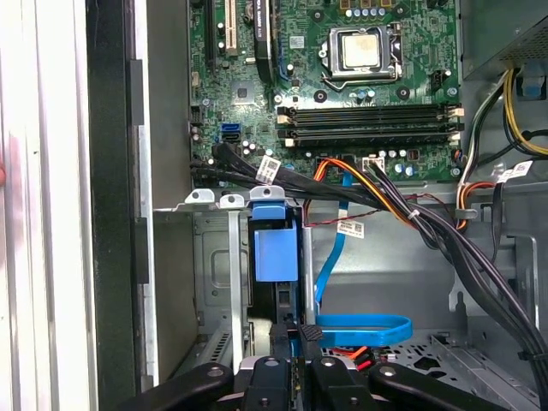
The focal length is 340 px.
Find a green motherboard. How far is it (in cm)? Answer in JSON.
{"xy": [231, 94], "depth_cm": 31.5}
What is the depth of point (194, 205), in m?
0.174
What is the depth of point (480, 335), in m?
0.290
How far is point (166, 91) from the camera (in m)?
0.242
